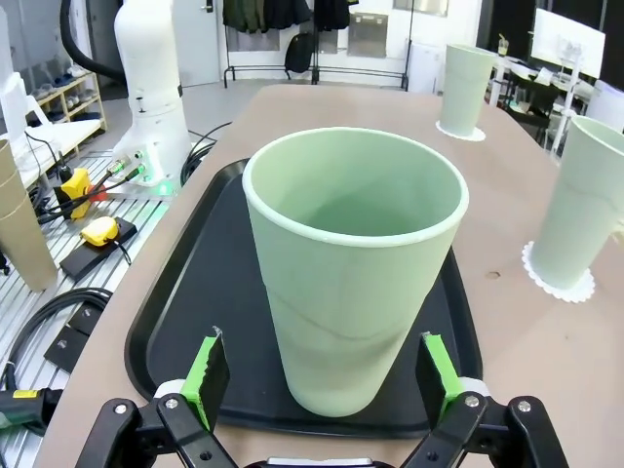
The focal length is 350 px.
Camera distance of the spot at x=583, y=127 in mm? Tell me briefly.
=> Somewhere near 245 mm.
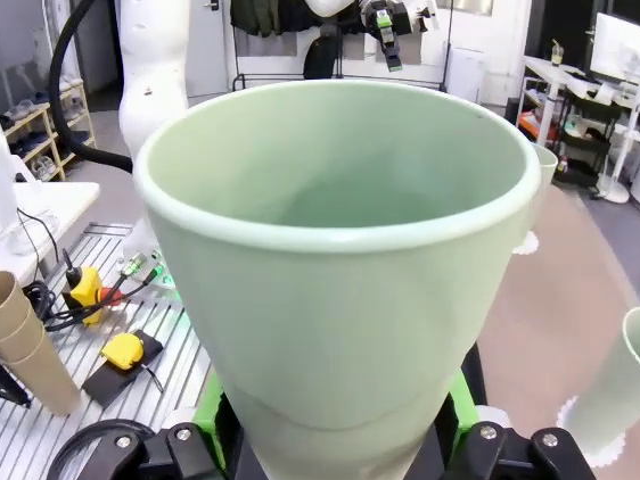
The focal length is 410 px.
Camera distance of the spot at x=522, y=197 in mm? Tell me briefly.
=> Somewhere near 65 mm.
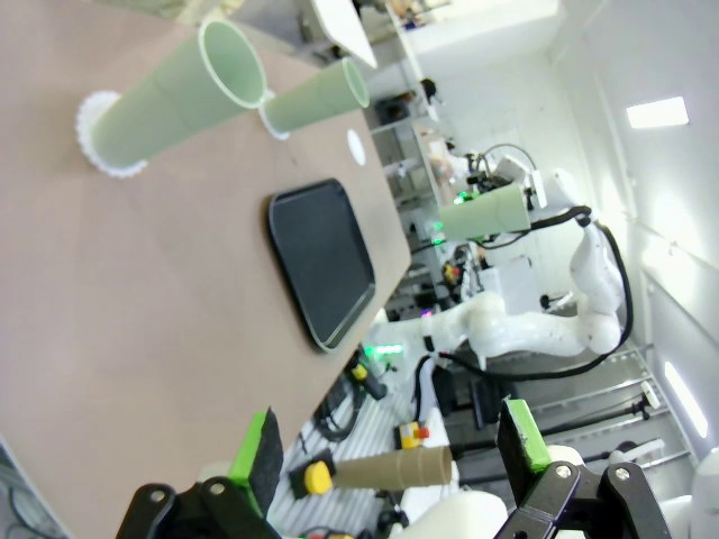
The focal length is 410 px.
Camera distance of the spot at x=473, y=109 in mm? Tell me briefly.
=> Somewhere near 4795 mm.
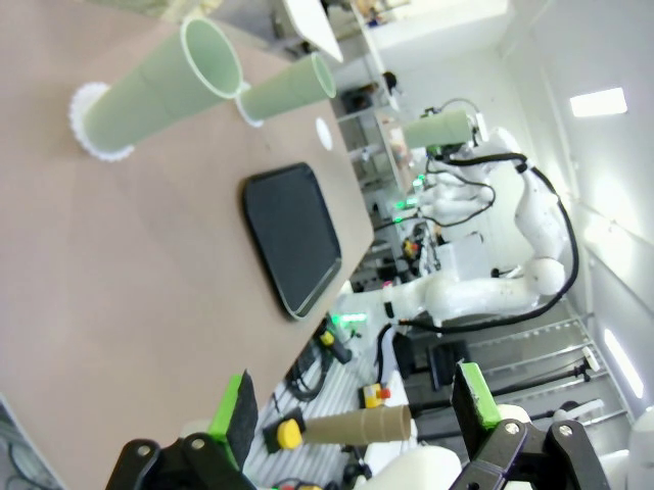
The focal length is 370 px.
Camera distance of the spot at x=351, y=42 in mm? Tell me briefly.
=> Somewhere near 3665 mm.
